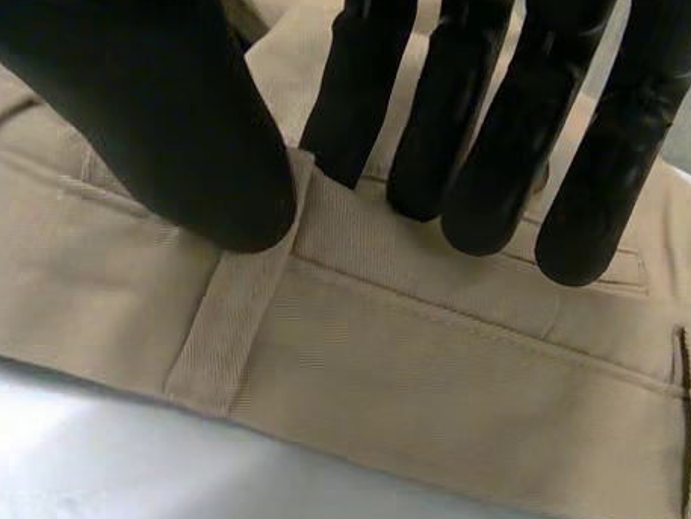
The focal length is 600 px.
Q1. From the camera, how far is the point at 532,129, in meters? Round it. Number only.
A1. 0.11

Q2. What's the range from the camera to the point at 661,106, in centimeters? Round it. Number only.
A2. 11

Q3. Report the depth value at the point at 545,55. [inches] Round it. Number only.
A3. 5

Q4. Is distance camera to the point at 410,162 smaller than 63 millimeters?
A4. Nope

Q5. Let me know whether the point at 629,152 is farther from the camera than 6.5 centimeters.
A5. Yep

